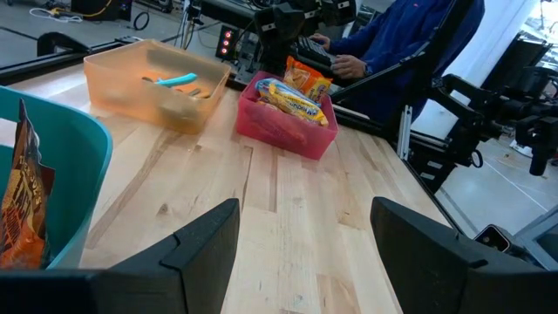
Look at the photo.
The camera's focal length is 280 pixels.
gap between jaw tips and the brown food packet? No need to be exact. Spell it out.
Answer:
six inches
